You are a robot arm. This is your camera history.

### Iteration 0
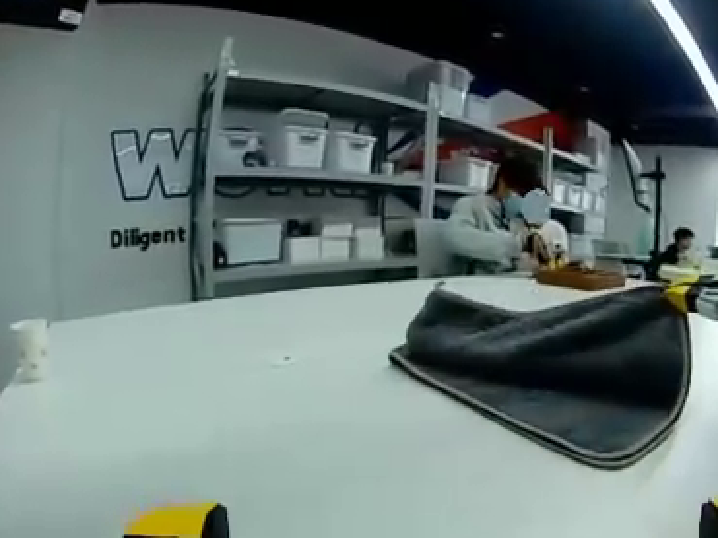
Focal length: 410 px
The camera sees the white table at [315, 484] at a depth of 0.292 m.
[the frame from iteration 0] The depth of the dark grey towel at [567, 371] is 0.429 m.

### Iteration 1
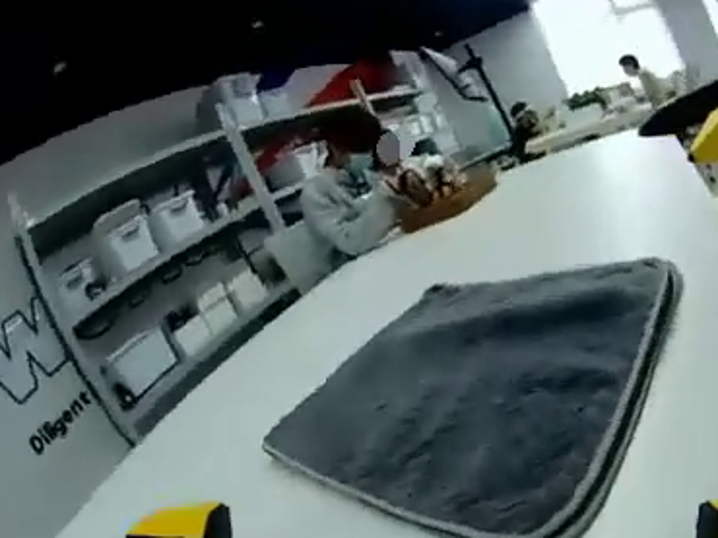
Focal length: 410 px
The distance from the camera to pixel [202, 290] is 2.897 m.
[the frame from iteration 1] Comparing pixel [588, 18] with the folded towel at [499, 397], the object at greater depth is pixel [588, 18].

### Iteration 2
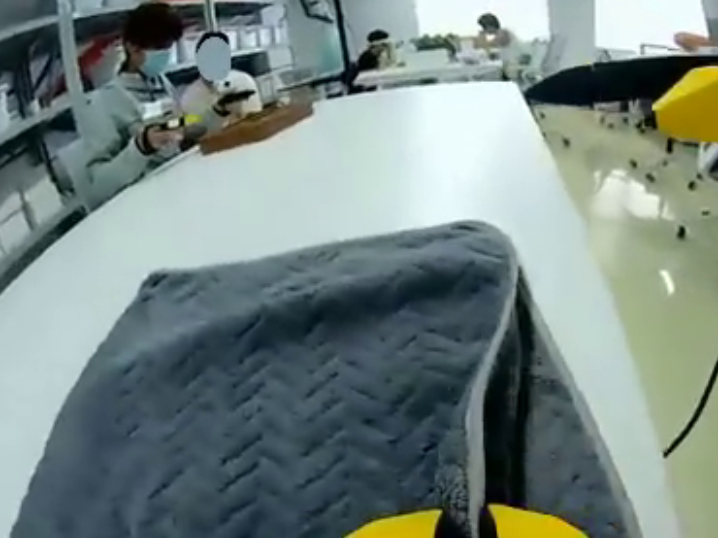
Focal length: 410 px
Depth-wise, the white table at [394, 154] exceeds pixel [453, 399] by 0.467 m.
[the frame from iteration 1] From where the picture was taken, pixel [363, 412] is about 0.381 m away.
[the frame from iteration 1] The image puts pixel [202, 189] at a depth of 3.055 m.
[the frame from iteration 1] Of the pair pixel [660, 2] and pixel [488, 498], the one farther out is pixel [660, 2].
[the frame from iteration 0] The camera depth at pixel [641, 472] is 0.257 m.
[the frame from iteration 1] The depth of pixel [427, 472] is 0.255 m.
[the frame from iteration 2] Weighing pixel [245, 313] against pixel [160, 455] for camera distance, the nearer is pixel [160, 455].
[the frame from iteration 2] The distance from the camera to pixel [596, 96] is 0.194 m.
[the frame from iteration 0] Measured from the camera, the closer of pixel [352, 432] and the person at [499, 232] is pixel [352, 432].
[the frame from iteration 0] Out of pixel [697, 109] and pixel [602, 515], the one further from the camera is pixel [697, 109].
